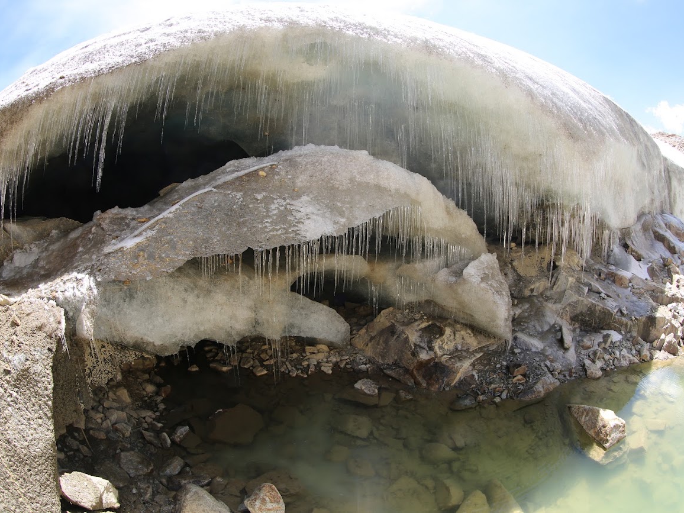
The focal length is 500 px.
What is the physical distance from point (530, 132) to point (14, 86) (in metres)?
4.29

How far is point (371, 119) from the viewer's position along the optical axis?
4791 mm

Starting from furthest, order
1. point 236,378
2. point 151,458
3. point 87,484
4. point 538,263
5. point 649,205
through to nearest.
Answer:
point 649,205 → point 538,263 → point 236,378 → point 151,458 → point 87,484

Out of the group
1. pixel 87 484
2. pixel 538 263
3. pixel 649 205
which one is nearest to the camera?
pixel 87 484

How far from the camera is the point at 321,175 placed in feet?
13.3

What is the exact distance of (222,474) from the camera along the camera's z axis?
3.54 meters

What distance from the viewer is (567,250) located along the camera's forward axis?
5688 millimetres

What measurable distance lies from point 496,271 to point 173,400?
3267 mm

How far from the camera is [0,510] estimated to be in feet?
9.59

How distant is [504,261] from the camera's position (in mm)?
5614

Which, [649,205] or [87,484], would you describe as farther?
[649,205]

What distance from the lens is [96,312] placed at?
3.68 m

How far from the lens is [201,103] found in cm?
443

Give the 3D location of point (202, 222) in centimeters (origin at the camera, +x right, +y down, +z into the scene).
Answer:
(-106, -26, 377)

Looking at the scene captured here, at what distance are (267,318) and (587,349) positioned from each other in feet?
11.1

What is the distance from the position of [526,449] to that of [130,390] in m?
3.32

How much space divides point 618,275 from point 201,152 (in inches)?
202

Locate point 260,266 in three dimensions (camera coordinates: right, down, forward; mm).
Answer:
(-759, 93, 4602)

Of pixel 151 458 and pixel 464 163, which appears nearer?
pixel 151 458

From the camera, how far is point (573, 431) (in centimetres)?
415

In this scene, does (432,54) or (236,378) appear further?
(236,378)

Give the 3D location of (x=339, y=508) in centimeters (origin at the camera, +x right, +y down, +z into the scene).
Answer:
(-1, 168, 330)

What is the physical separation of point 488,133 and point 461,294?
1.53 meters
